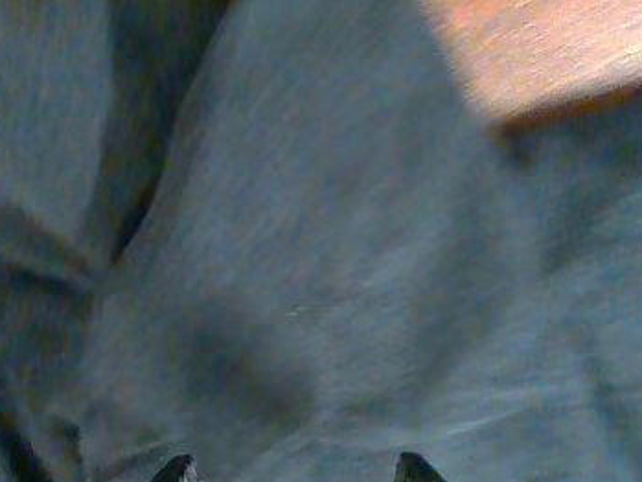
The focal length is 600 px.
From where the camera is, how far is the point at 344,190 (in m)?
0.133

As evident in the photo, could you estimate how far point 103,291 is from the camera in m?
0.135

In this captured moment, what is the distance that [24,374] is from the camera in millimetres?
134

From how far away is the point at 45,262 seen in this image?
0.132 meters

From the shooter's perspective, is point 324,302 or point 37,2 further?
point 324,302

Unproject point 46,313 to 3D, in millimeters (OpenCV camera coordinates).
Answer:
(-63, 17, 134)

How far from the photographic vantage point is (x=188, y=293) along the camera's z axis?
134 mm

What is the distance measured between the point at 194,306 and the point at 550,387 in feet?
0.300

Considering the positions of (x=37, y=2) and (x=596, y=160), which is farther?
(x=596, y=160)

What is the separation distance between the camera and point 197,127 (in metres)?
0.126

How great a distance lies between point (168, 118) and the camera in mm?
128

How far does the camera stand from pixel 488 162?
0.446 ft

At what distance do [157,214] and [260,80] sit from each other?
3.6cm

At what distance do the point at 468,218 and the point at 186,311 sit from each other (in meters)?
0.068

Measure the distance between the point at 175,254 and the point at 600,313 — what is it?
103mm

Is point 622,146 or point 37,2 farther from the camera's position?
point 622,146

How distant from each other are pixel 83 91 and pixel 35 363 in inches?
2.46

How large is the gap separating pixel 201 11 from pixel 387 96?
4.2 centimetres

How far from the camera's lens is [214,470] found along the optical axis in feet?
0.469

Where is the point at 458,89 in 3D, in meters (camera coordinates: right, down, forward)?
(0.030, -0.033, 0.132)

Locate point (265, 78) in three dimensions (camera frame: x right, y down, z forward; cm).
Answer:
(-1.1, -3.3, 12.3)
